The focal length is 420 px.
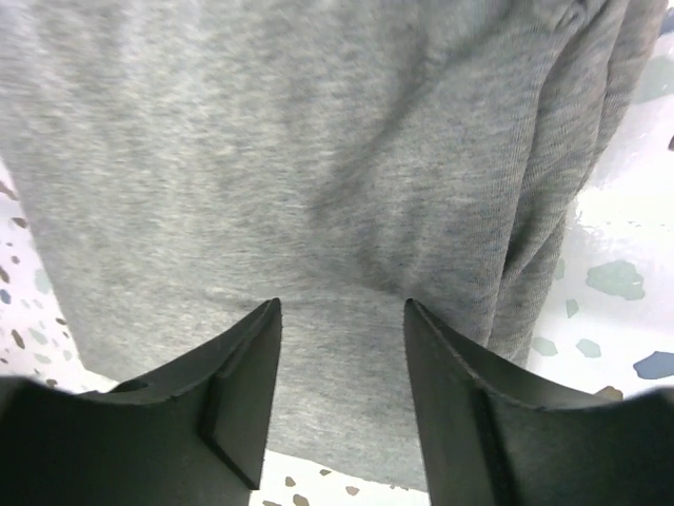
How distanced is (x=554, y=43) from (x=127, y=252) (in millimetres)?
195

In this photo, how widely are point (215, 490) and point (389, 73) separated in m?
0.106

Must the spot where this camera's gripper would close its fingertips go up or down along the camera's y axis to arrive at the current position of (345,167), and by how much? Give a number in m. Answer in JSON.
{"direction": "up", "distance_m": 0.047}

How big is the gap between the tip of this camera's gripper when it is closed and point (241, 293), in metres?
0.055

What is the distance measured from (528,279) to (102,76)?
17.1 centimetres

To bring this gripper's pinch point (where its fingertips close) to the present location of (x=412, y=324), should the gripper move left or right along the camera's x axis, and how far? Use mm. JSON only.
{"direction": "right", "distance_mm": 24}

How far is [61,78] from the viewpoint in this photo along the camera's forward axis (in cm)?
16.0

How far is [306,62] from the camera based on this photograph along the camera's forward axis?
11.7 centimetres

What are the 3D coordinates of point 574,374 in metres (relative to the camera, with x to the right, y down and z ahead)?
(0.096, 0.048, 0.172)

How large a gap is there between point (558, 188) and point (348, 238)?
68mm

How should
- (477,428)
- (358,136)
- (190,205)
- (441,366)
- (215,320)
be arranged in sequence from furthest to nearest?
(215,320) > (190,205) > (358,136) > (441,366) > (477,428)

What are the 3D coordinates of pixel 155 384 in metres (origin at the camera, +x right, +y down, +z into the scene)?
(-0.033, 0.022, 0.072)

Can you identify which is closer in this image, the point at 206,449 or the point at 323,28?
the point at 206,449

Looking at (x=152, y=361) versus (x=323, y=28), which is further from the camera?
(x=152, y=361)

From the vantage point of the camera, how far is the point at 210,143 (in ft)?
0.460

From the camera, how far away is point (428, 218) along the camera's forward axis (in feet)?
0.428

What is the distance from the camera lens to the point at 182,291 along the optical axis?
0.203 m

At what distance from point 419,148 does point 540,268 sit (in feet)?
0.186

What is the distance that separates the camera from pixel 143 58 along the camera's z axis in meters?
0.142

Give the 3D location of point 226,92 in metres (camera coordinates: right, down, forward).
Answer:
(-0.037, -0.052, 0.127)

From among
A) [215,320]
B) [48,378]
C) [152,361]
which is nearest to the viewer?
[215,320]

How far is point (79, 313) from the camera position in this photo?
239mm

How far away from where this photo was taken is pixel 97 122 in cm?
16.3

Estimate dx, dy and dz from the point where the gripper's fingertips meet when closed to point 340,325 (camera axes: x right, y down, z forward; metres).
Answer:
(-0.001, 0.009, 0.022)

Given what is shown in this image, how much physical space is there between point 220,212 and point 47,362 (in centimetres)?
29.7

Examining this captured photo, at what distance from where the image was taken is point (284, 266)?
0.163m

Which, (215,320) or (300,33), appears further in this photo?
(215,320)
